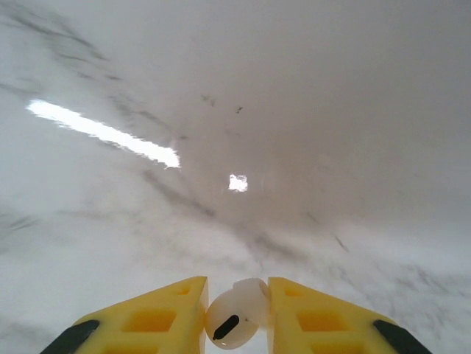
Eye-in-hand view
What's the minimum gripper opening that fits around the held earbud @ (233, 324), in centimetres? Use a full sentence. The real-world width of the held earbud @ (233, 324) is close to 1.5 centimetres.
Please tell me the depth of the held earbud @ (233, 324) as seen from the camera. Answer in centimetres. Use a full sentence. The distance between the lens and the held earbud @ (233, 324) is 8.2 centimetres.
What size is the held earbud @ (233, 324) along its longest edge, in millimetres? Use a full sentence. The longest side of the held earbud @ (233, 324) is approximately 22 millimetres.
